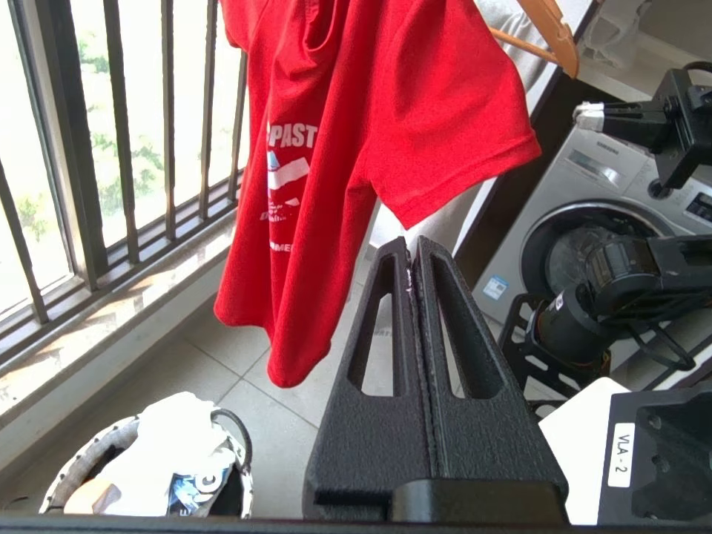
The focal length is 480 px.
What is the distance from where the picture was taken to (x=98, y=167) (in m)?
1.051

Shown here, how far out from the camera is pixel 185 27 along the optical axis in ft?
3.404

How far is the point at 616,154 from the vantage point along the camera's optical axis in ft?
4.233

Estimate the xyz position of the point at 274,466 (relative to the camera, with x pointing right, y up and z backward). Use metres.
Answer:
(-0.218, -0.530, -1.288)

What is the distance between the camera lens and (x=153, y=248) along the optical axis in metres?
1.298

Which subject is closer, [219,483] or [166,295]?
[219,483]

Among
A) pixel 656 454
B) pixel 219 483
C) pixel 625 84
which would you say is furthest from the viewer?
pixel 625 84

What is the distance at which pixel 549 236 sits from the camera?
1.478 metres

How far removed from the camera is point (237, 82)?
1267 millimetres

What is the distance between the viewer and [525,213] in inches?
59.78

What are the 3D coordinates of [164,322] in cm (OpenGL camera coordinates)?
(-54.9, -15.9, -139.1)

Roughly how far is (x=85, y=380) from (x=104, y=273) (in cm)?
26.2

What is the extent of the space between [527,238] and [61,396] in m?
1.319

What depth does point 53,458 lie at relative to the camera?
1.194 metres

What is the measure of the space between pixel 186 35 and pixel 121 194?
379 millimetres

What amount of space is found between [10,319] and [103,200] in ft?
1.051

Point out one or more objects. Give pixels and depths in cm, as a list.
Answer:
- washing machine (605, 200): 137.0 cm
